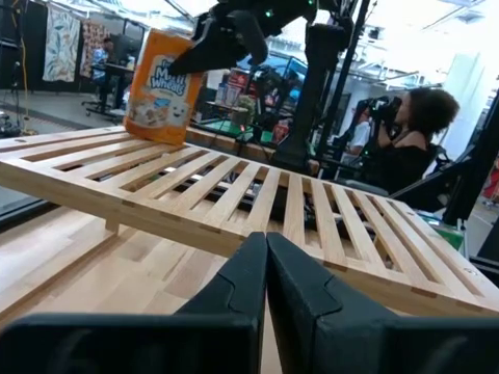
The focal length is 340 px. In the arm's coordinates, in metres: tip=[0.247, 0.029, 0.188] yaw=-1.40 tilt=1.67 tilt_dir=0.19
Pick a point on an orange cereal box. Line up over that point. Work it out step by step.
Orange cereal box: at (163, 92)
Spot straight below the gripper: (243, 341)
Gap right in the image ≈ -0.109 m
Gap up in the image ≈ 0.306 m
Image right, in the arm's axes = (cos(yaw), sin(yaw)) = (cos(-1.40), sin(-1.40)) = (0.170, -0.985)
Image up, in the arm's axes = (-sin(yaw), cos(yaw)) = (0.985, 0.170)
Move = gap right × image right + gap up × image up = -0.109 × (0.170, -0.985) + 0.306 × (0.985, 0.170) = (0.283, 0.159) m
New position = tip + move = (0.247, 0.029) + (0.283, 0.159) = (0.530, 0.188) m
Length of the move = √(0.283² + 0.159²) = 0.325 m
Lined up before moving (within 0.02 m)? 0.325 ≥ 0.02, so no
